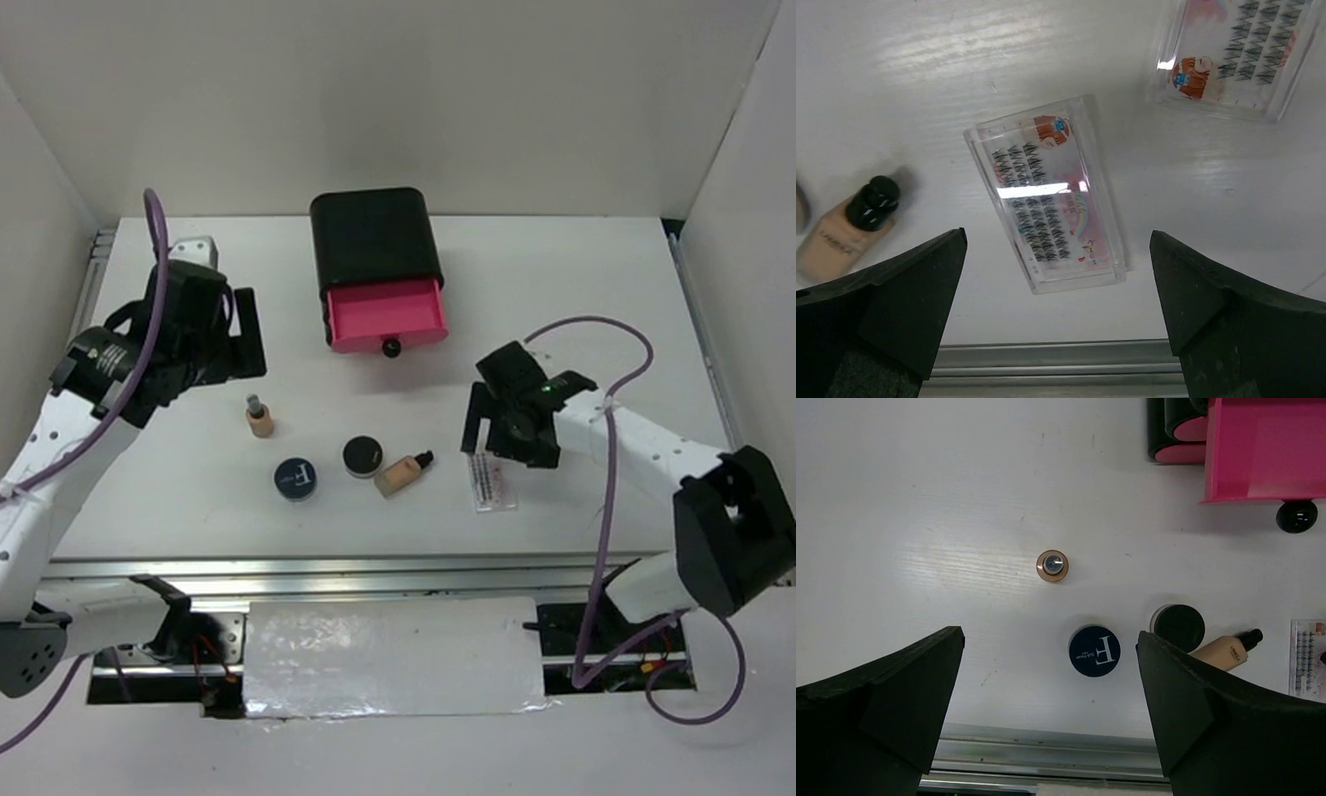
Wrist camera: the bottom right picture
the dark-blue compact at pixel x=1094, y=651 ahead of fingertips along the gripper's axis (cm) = 12.1
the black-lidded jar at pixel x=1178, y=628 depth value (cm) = 39.8
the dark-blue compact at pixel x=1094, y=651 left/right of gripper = right
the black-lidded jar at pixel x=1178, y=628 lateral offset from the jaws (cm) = right 14.9
